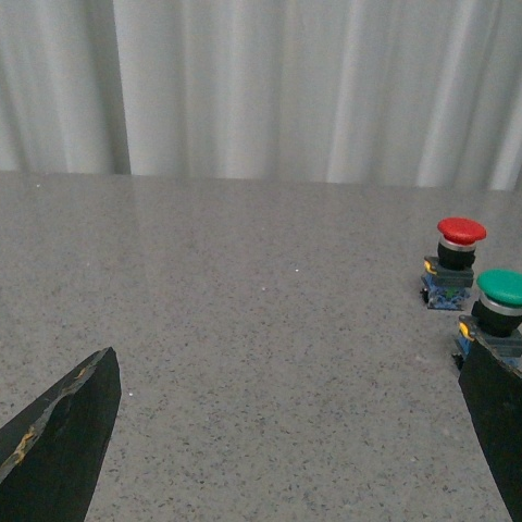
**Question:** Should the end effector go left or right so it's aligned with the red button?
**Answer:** right

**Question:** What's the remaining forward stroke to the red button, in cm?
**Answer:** about 24.3 centimeters

